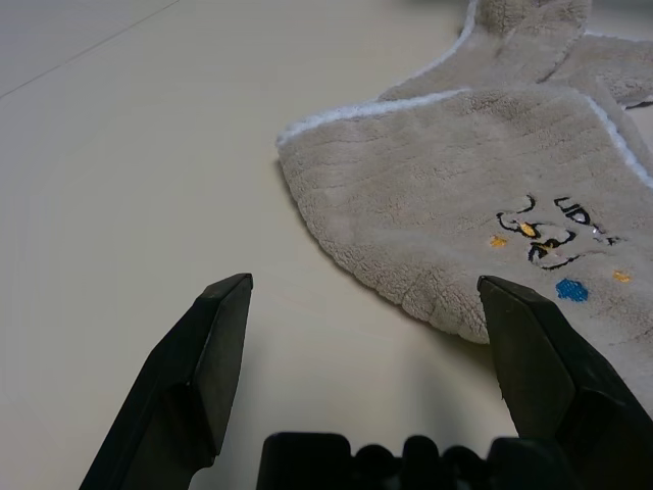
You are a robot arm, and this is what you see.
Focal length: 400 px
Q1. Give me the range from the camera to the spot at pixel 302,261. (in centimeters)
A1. Around 20.8 cm

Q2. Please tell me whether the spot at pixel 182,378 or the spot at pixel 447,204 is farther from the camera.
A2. The spot at pixel 447,204

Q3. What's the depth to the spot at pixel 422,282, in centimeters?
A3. Around 18.0 cm

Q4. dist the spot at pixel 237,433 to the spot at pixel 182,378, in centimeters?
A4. Around 9.8 cm

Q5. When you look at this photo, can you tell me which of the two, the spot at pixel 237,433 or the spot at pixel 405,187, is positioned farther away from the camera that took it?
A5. The spot at pixel 405,187

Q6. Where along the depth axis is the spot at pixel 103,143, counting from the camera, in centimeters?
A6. Around 29.5 cm

